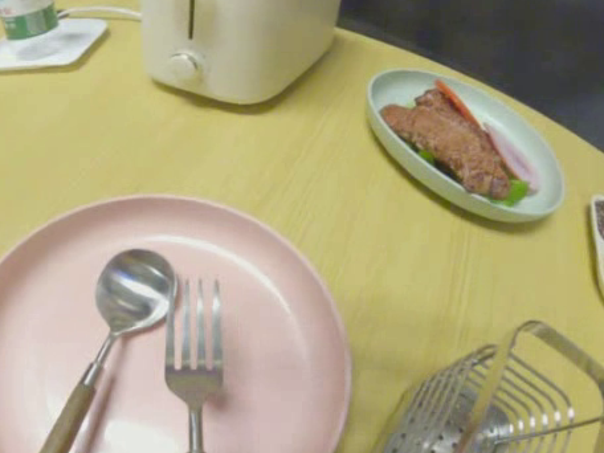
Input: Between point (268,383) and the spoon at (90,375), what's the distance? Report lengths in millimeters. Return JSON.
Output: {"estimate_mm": 91}
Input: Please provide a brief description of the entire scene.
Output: The photograph shows a yellow tabletop with a pink plate holding a spoon and a fork. Beyond it are a white appliance resembling a toaster and a pale green oval dish containing what appears to be browned meat with colourful garnishes. A slotted metal basket stands in the lower right corner, and a few other items are partly visible at the edges.
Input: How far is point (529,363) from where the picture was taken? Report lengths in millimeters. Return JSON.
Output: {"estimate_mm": 260}
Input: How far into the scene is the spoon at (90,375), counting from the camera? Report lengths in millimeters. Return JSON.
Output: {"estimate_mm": 173}
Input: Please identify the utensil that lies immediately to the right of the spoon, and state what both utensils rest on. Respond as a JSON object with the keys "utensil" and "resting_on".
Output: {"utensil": "fork", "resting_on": "pink plate"}
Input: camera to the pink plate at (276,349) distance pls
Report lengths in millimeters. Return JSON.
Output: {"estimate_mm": 222}
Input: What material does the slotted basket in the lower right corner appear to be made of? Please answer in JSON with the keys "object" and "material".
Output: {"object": "slotted basket", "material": "metal"}
